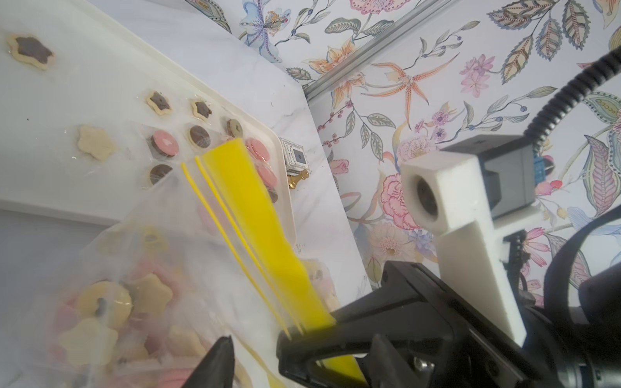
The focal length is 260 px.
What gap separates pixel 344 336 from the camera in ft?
0.398

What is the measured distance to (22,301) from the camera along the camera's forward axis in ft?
0.564

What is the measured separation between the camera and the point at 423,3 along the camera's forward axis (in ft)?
2.331

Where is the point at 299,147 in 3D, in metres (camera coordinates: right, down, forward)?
(-0.027, -0.097, 0.593)

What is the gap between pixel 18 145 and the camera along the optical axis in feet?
0.649

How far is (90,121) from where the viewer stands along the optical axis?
0.249 m

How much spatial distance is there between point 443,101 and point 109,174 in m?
0.737

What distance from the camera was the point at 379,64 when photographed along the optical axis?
0.791 metres

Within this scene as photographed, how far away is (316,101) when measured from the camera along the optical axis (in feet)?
2.914

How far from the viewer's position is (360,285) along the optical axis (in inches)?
25.23

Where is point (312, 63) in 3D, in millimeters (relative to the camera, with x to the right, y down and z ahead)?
(4, -354, 774)

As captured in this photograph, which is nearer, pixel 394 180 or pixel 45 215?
pixel 45 215

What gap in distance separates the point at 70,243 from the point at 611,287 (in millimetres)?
353

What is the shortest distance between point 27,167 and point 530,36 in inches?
35.18

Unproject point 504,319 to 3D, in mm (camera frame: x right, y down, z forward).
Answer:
(87, 53, 118)

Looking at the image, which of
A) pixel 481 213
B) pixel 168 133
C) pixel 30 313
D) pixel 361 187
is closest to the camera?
pixel 481 213

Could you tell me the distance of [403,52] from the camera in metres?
0.758

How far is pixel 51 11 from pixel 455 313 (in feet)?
1.367

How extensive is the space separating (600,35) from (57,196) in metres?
0.930

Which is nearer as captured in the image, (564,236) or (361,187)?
(564,236)

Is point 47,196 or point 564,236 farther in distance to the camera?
point 564,236

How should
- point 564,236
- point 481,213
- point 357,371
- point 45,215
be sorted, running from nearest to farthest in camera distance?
1. point 481,213
2. point 357,371
3. point 45,215
4. point 564,236

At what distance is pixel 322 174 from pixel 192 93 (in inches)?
15.12
